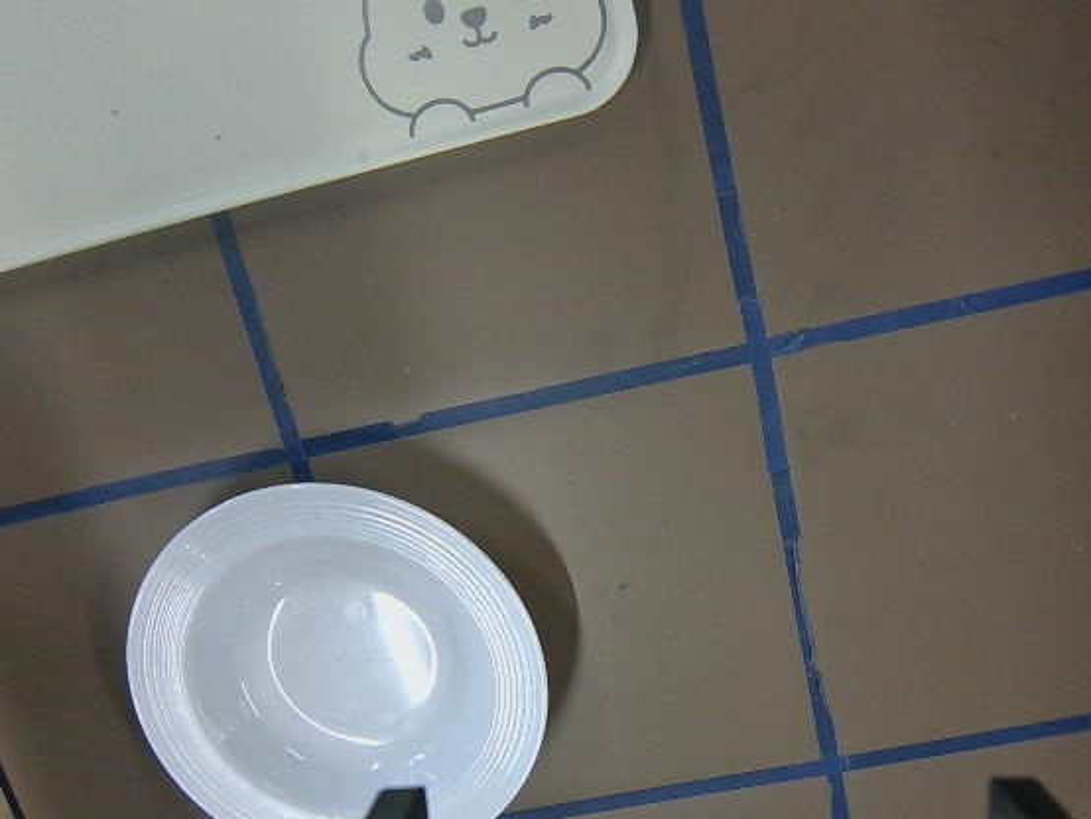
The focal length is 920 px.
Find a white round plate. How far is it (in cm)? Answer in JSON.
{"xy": [329, 650], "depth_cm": 50.3}
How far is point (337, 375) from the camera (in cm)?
46.8
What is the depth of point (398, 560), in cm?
46.8
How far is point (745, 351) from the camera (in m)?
0.455
